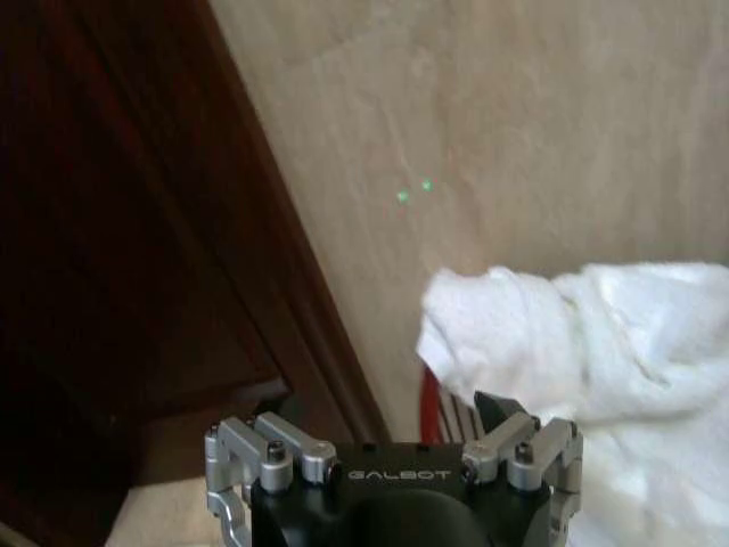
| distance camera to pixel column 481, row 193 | 12.7 in |
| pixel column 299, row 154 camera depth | 12.7 in |
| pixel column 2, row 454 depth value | 27.9 in |
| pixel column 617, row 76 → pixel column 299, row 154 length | 9.7 in |
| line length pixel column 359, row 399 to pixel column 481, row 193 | 9.4 in |
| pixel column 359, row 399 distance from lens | 17.9 in |
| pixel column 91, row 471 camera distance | 33.0 in |
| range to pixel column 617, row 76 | 10.4 in |
